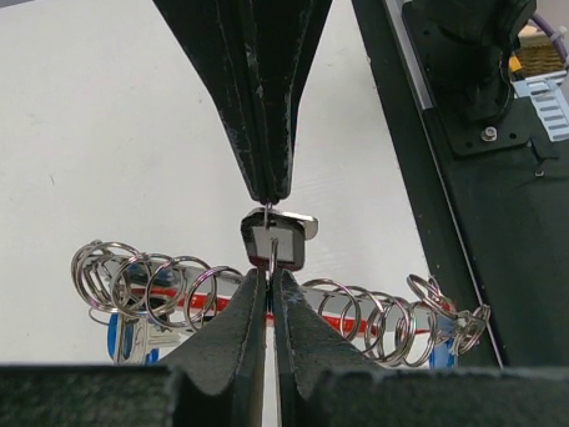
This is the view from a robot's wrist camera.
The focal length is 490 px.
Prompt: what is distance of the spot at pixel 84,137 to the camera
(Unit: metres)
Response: Approximately 0.522 m.

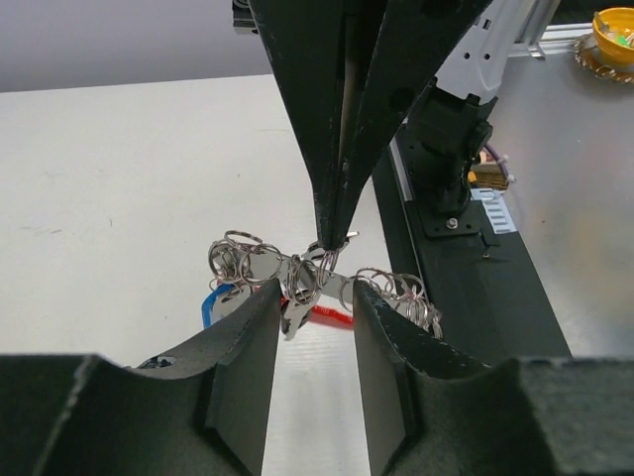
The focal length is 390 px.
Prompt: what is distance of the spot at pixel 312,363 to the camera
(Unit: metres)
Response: Approximately 0.400 m.

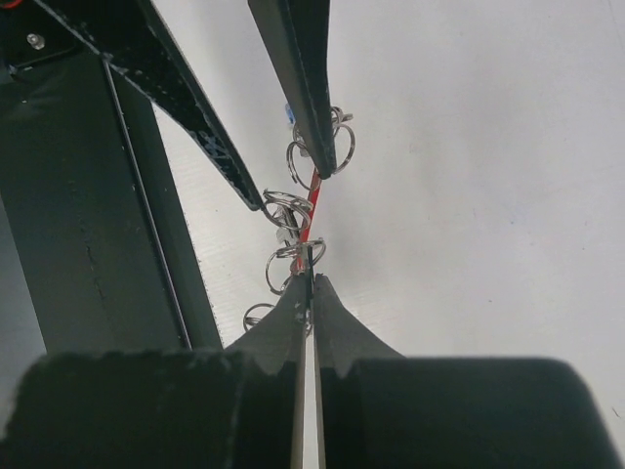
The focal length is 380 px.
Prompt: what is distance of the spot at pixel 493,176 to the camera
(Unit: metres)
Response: Approximately 0.359 m.

